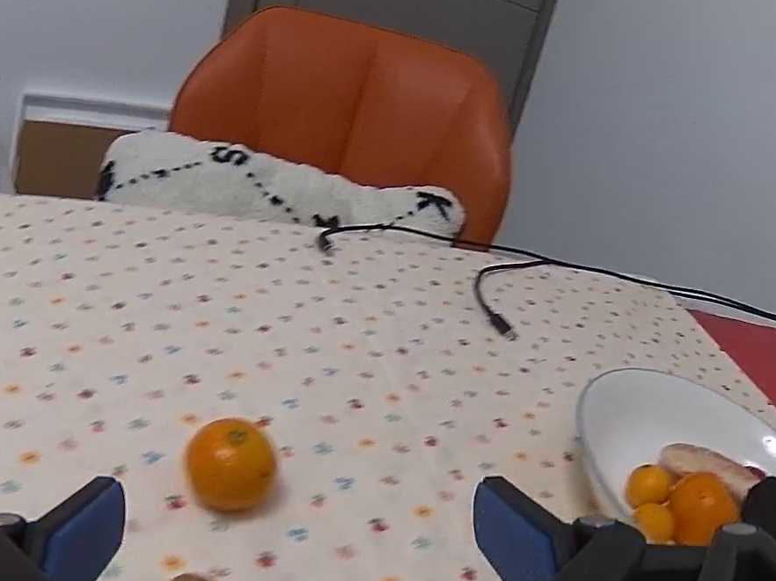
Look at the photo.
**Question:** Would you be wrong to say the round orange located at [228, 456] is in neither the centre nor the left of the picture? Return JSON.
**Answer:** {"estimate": "yes"}

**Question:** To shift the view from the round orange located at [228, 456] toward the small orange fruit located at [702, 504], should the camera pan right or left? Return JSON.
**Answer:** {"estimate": "right"}

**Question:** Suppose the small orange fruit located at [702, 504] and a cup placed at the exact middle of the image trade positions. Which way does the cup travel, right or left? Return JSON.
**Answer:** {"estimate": "right"}

